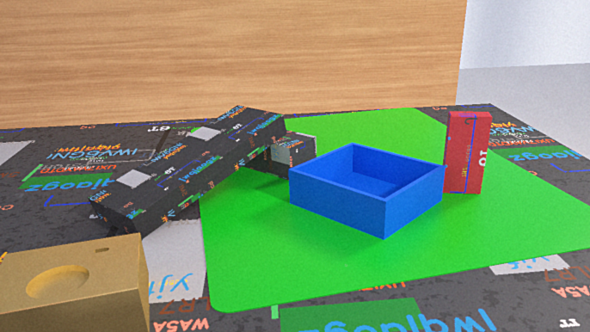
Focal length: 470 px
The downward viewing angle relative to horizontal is 22°.
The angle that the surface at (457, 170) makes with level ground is 90°.
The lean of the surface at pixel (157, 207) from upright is 1°.
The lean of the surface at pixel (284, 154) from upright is 0°.
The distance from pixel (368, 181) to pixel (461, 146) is 3.9 inches.
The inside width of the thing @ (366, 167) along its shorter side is 3.6 inches.
